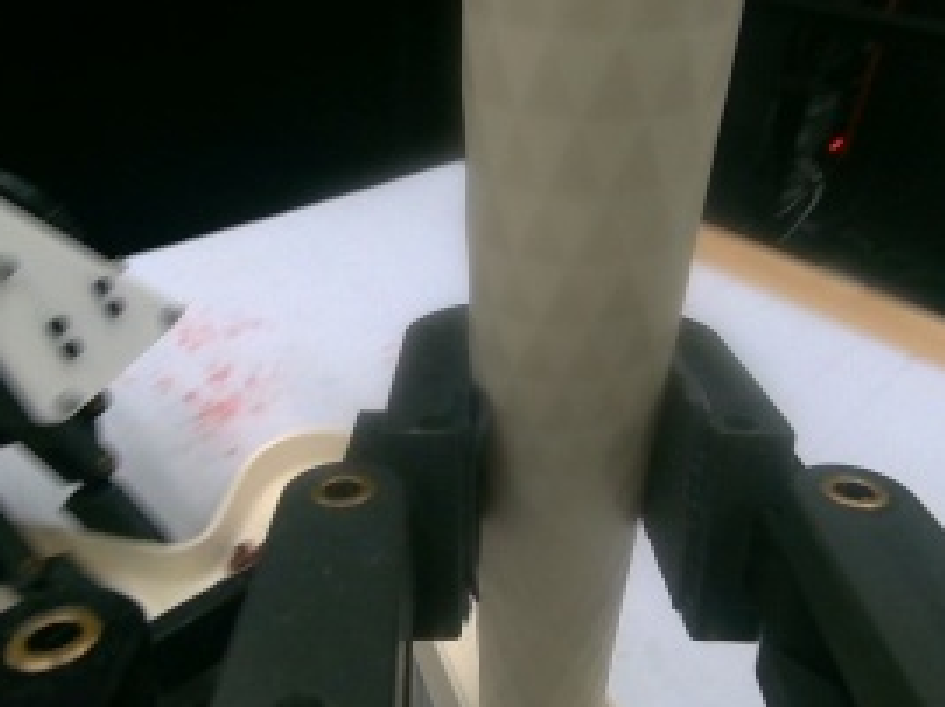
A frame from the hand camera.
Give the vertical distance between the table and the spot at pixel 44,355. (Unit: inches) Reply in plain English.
It's 5.2 in up.
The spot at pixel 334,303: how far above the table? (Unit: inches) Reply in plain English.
Its height is 0.0 in.
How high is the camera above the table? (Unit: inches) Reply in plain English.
It's 9.6 in up.
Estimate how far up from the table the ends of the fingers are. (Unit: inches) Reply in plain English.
The tips are 6.8 in up.
